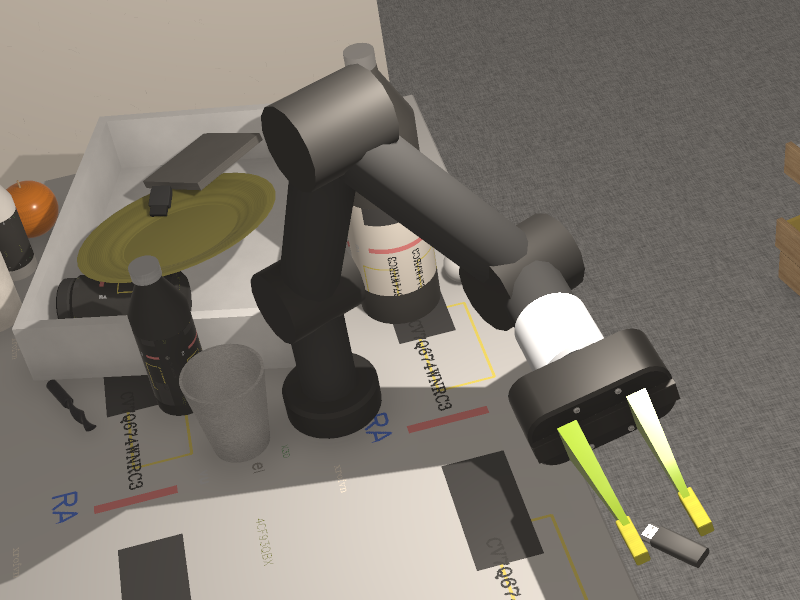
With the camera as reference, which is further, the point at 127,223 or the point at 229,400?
the point at 127,223

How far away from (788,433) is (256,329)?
1.269 m

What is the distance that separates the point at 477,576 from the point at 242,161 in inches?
28.85

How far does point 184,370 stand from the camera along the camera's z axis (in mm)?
1317

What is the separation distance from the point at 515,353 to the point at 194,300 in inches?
14.87

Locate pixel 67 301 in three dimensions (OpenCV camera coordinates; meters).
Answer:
(-0.360, 0.002, 1.480)

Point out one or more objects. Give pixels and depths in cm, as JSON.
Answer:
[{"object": "plug", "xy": [675, 545], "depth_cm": 93.9}]

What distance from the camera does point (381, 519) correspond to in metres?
1.267

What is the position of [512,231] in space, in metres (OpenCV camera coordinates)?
(0.094, -0.057, 1.148)

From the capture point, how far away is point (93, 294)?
1.474m

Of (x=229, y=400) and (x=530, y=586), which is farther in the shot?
(x=229, y=400)

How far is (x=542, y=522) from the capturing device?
1.240m

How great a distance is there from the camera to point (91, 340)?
4.702ft

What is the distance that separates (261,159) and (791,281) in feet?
4.156

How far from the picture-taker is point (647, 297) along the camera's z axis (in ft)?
8.757

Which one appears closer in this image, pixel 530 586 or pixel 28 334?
pixel 530 586

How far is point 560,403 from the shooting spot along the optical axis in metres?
1.028

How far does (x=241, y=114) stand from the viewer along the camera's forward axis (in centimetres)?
170.0
